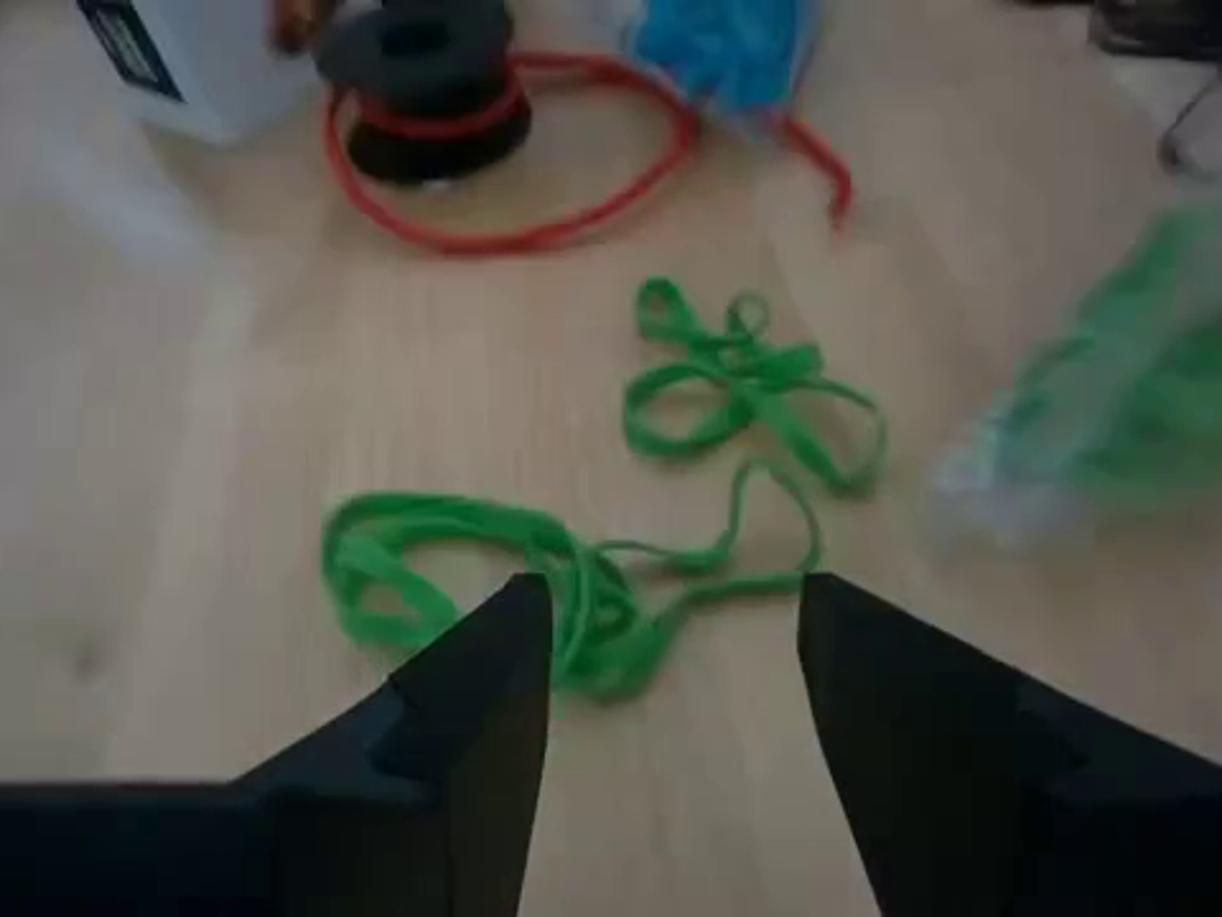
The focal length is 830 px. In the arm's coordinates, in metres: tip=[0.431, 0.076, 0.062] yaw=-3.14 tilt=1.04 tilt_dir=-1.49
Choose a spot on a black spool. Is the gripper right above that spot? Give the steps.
Black spool: at (416, 52)
Spot straight below the gripper: (708, 768)
Error right in the image ≈ -0.080 m
Error up in the image ≈ 0.224 m
Image right, in the arm's axes = (cos(yaw), sin(yaw)) = (cos(-3.14), sin(-3.14)) = (-1.000, -0.002)
Image up, in the arm's axes = (-sin(yaw), cos(yaw)) = (0.002, -1.000)
Move = error right · image right + error up · image up = -0.080 · (-1.000, -0.002) + 0.224 · (0.002, -1.000) = (0.080, -0.224) m
Target = tip + move = (0.431, 0.076) + (0.080, -0.224) = (0.511, -0.148) m
Distance to move = √(0.080² + (-0.224)²) = 0.238 m
Lined up (within 0.02 m)? 0.238 ≥ 0.02, so no
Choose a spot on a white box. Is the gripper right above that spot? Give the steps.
White box: at (207, 77)
Spot straight below the gripper: (708, 768)
Error right in the image ≈ -0.157 m
Error up in the image ≈ 0.230 m
Image right, in the arm's axes = (cos(yaw), sin(yaw)) = (cos(-3.14), sin(-3.14)) = (-1.000, -0.002)
Image up, in the arm's axes = (-sin(yaw), cos(yaw)) = (0.002, -1.000)
Move = error right · image right + error up · image up = -0.157 · (-1.000, -0.002) + 0.230 · (0.002, -1.000) = (0.157, -0.230) m
Target = tip + move = (0.431, 0.076) + (0.157, -0.230) = (0.588, -0.154) m
Distance to move = √(0.157² + (-0.230)²) = 0.278 m
Lined up (within 0.02 m)? 0.278 ≥ 0.02, so no
